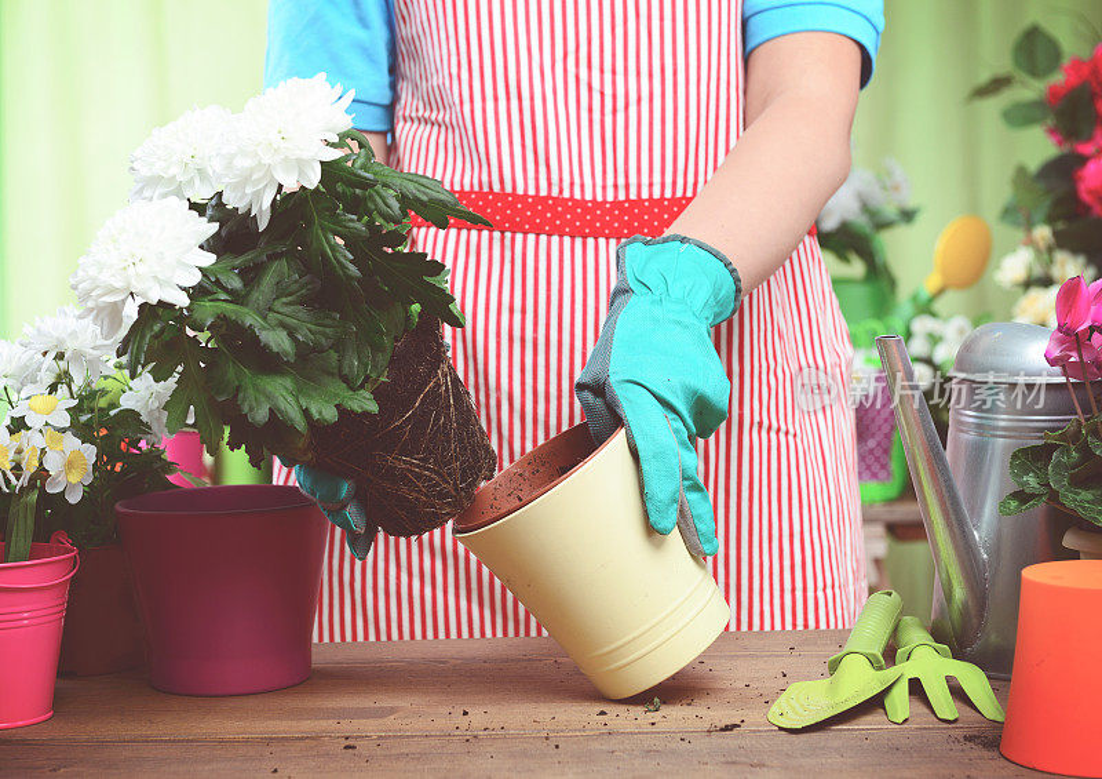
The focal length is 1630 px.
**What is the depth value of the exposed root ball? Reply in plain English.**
The distance from the camera to the exposed root ball is 97.9 centimeters.

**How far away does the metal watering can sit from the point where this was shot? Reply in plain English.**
The distance from the camera to the metal watering can is 105.3 centimeters.

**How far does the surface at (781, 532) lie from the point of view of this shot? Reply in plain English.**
The distance from the camera to the surface at (781, 532) comes out to 137.4 centimeters.

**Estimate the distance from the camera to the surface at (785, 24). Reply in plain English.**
From the viewpoint of this photo, the surface at (785, 24) is 136.8 centimeters away.

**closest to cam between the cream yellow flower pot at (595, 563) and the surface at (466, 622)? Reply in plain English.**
Out of the cream yellow flower pot at (595, 563) and the surface at (466, 622), closest to the camera is the cream yellow flower pot at (595, 563).

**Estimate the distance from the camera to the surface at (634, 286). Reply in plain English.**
The estimated depth of the surface at (634, 286) from the camera is 112.9 centimeters.

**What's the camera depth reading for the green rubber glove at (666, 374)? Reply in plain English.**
The green rubber glove at (666, 374) sits 105.4 centimeters from the camera.

